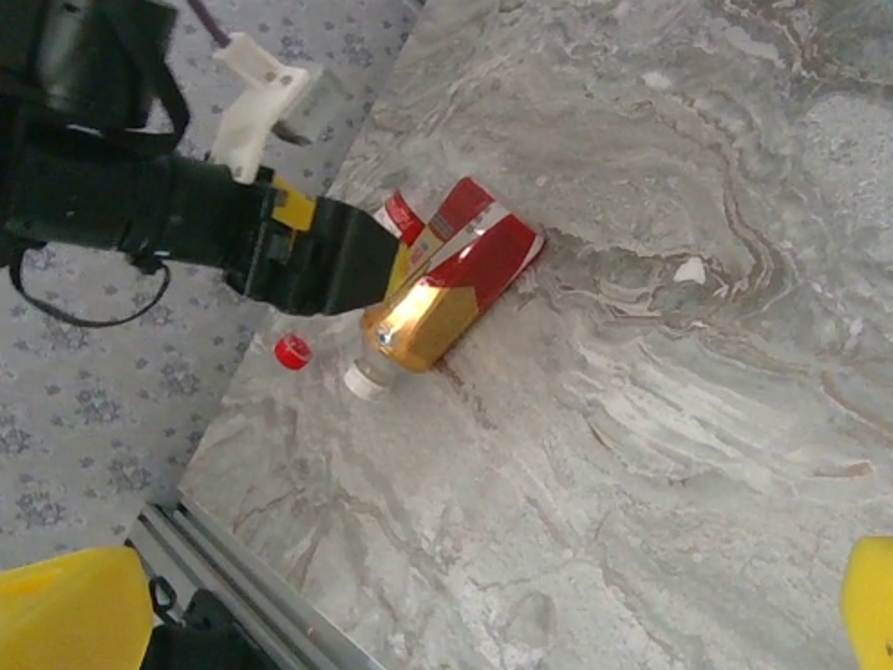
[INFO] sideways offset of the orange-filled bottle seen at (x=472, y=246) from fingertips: 1.1 centimetres left.
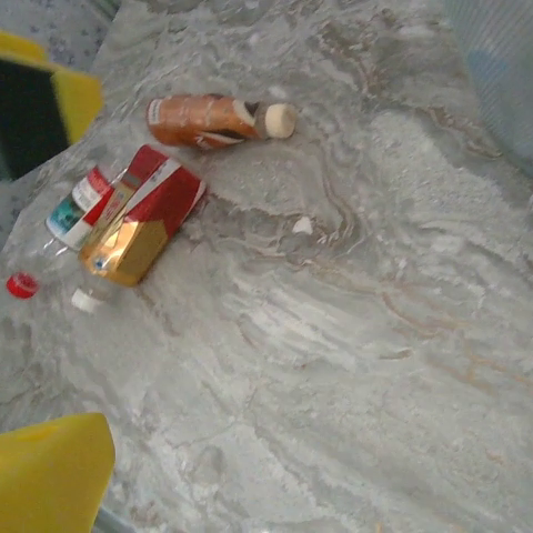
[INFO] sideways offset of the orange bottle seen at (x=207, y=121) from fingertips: 11.6 centimetres left.
